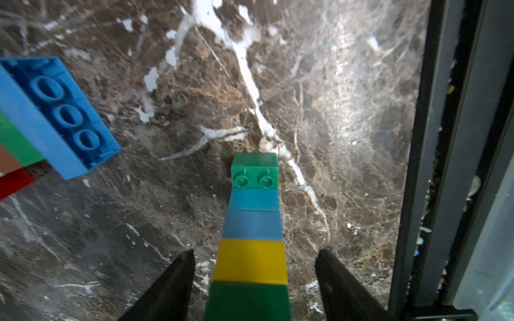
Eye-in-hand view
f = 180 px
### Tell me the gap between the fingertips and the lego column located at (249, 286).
2.2cm

